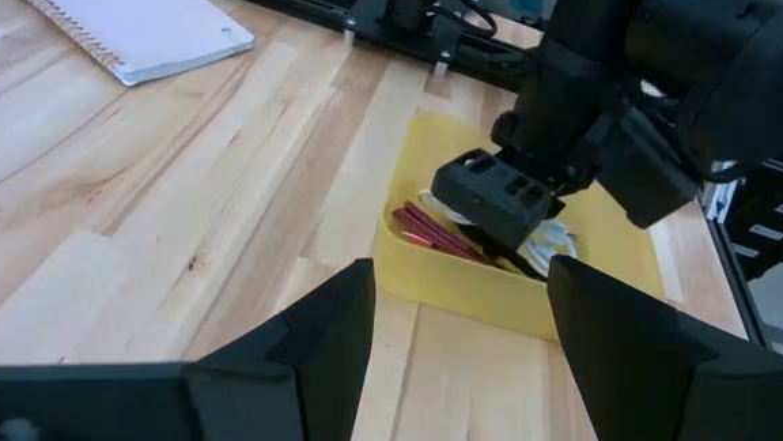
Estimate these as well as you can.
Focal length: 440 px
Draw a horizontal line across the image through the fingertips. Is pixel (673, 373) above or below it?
Below
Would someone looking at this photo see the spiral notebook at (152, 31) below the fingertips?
No
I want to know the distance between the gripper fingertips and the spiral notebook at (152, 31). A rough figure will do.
Around 16 inches
